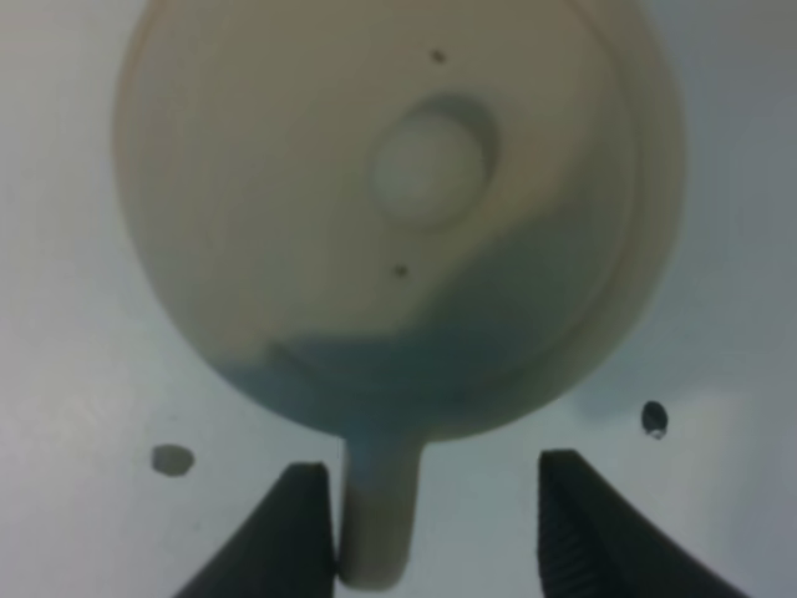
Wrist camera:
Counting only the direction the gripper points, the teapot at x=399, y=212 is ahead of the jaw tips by 0.054 m.
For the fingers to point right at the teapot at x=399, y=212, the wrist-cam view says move up.
